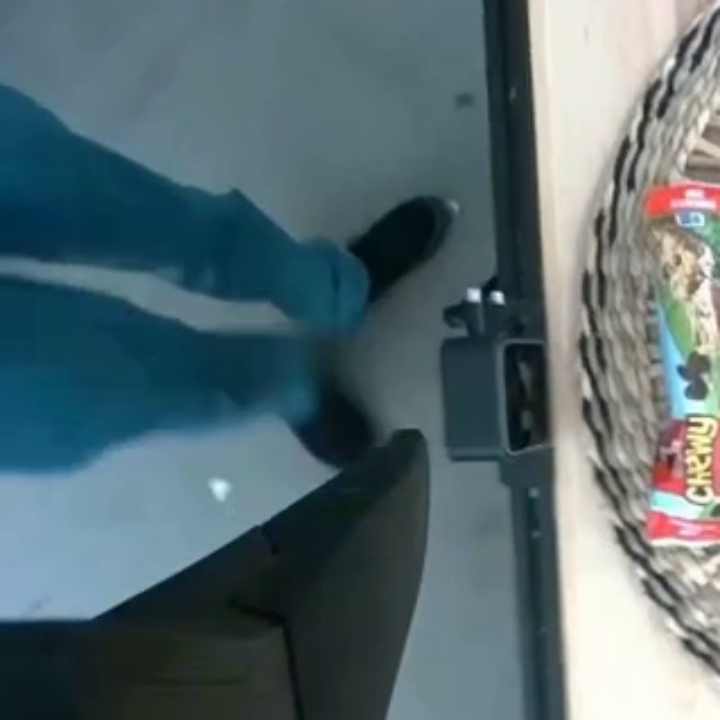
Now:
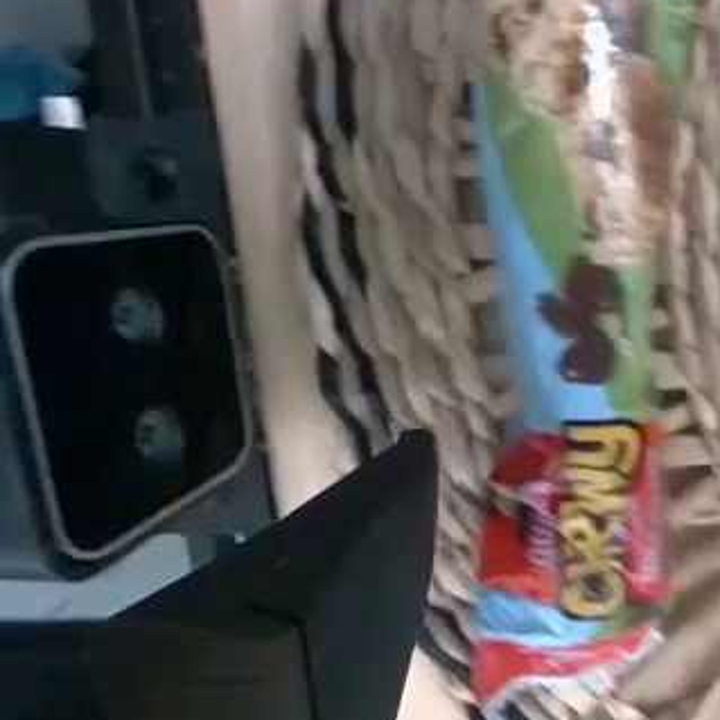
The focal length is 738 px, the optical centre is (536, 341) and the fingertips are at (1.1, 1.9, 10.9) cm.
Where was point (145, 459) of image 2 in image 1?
[530, 423]
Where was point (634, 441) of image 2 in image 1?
[716, 425]
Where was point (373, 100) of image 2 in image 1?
[613, 293]
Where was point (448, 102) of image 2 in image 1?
[643, 294]
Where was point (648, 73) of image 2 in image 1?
out of view
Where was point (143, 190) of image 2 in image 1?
[521, 328]
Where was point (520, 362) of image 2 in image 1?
[670, 396]
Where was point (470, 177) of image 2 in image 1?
[652, 324]
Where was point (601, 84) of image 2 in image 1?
[703, 289]
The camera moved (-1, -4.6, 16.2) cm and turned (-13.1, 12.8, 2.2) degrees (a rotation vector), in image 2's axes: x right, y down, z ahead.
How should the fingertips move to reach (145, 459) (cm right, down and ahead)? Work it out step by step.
In image 1: (530, 423)
Lens distortion: small
Without the rotation = (530, 423) rotated by (13.1, -12.8, -2.2) degrees = (361, 256)
Parallax in x = 361 − 145 = 216 px
Pixels from centre = 361 − 536 = -175 px
Depth = (focal length × move right − pixels from centre × move ahead) / parallax = (738 × (-1) − (-175) × 16.2) / 216 = (-738 − (-2835)) / 216 = 2097 / 216 = 9.7 cm
Right of the camera = (x − centre x) × depth / focal length = (145 − 536) × 9.7 / 738 = -5.1 cm
Down from the camera = (y − centre y) × depth / focal length = (459 − 341) × 9.7 / 738 = 1.6 cm
Offset = (right, down, depth) − fingertips = (-5.1, 1.6, 9.7) − (1.1, 1.9, 10.9) = (-6.2, -0.3, -1.2) cm
Between the fingers? no
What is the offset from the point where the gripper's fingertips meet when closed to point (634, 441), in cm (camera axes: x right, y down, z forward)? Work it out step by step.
In image 1: (716, 425)
Lens distortion: small
Without the rotation = (716, 425) rotated by (13.1, -12.8, -2.2) degrees = (547, 251)
Parallax in y = 251 − 441 = -190 px
Pixels from centre = 251 − 341 = -90 px
Depth = (focal length × move down − pixels from centre × move ahead) / parallax = (738 × (-4.6) − (-90) × 16.2) / (-190) = (-3394.8 − (-1458)) / (-190) = -1936.8 / (-190) = 10.2 cm
Right of the camera = (x − centre x) × depth / focal length = (634 − 536) × 10.2 / 738 = 1.4 cm
Down from the camera = (y − centre y) × depth / focal length = (441 − 341) × 10.2 / 738 = 1.4 cm
Offset = (right, down, depth) − fingertips = (1.4, 1.4, 10.2) − (1.1, 1.9, 10.9) = (0.3, -0.5, -0.7) cm
Between the fingers? yes
